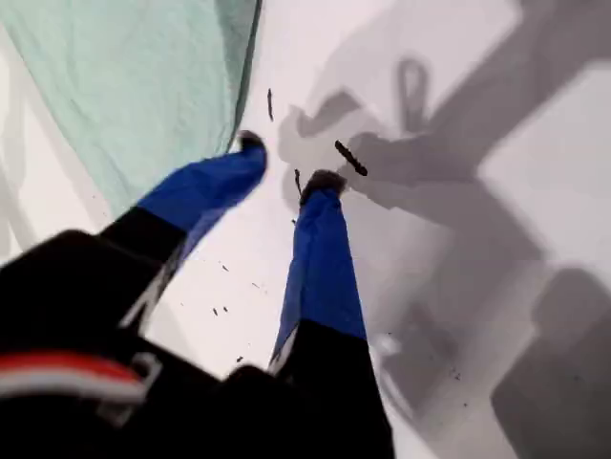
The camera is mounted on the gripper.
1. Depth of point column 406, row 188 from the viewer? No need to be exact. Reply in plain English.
In this image, the depth of point column 406, row 188 is roughly 6 in.
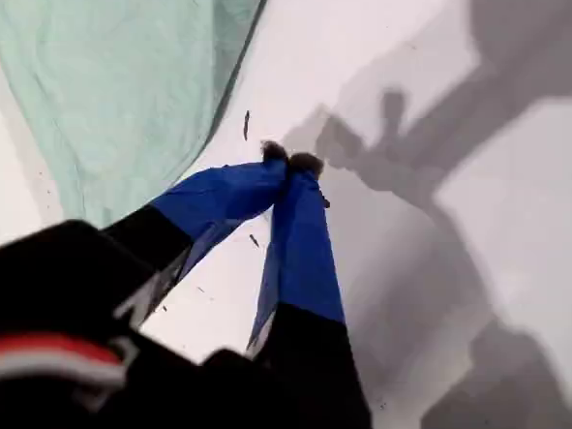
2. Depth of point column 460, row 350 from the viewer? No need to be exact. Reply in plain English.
In this image, the depth of point column 460, row 350 is roughly 7 in.
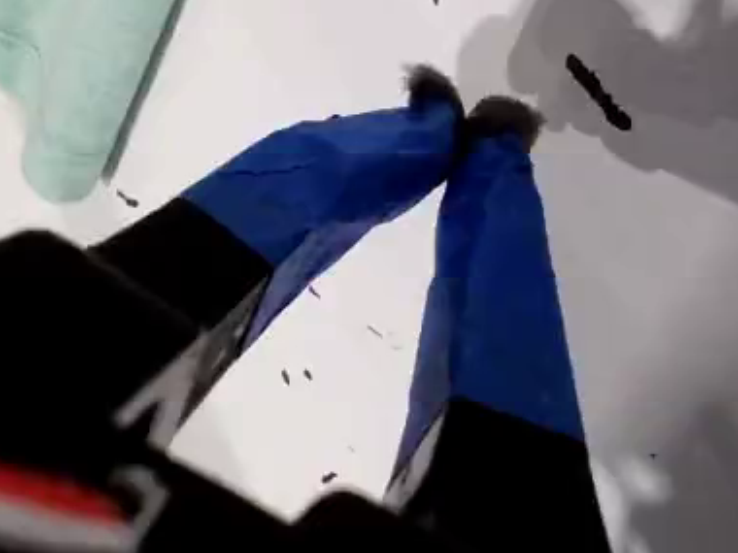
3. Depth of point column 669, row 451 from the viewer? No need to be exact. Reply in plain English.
In this image, the depth of point column 669, row 451 is roughly 7 in.
